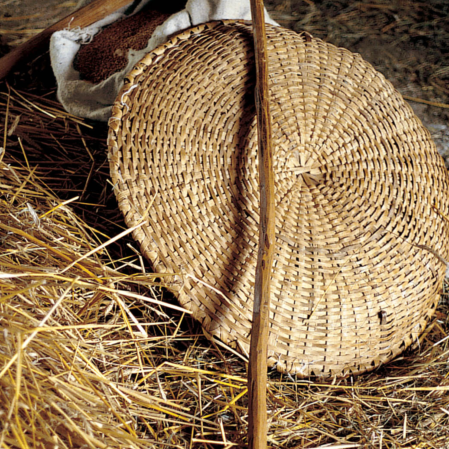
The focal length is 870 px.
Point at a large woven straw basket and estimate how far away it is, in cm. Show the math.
Pixel: (320, 196)
Endpoints: (145, 58), (420, 330)
Size in pixels = √((420 - 145)² + (330 - 58)²) = 387 px
Real size ≈ 60.8 cm
Depth = focal length × real size / size in pixels = 870 × 60.8 / 387 = 136.7 cm
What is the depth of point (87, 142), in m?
1.56
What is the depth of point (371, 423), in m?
1.36
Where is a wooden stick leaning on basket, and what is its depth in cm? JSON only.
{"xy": [262, 261], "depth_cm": 118.8}
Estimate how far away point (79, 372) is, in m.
1.17
